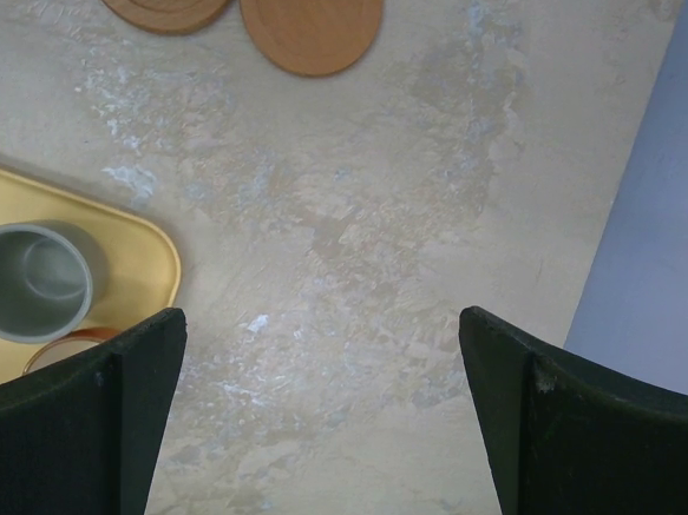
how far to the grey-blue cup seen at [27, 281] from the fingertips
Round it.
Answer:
I'd put it at 23 cm.
